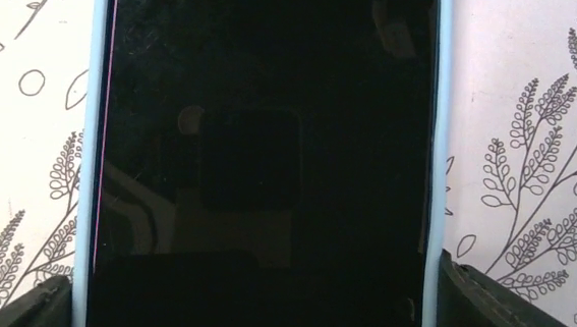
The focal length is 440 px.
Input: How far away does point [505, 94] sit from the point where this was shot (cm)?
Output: That's 11.1 cm.
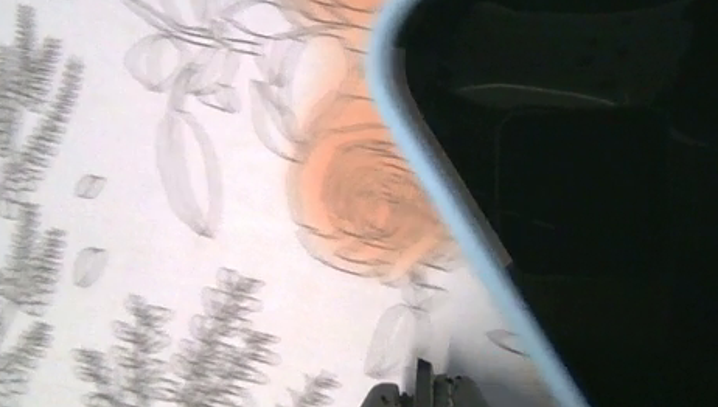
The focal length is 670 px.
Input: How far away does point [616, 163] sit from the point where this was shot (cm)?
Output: That's 9.1 cm.
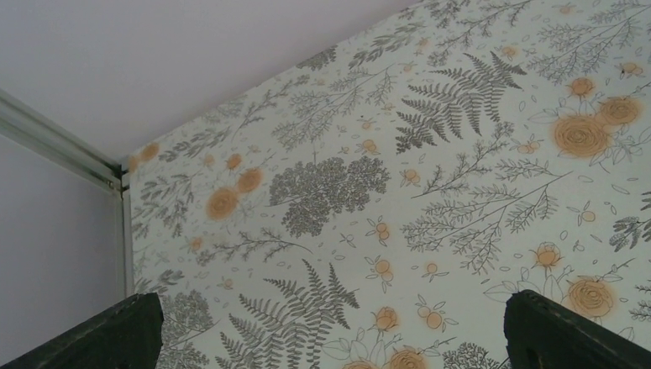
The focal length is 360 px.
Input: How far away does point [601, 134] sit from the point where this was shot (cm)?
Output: That's 31.9 cm.
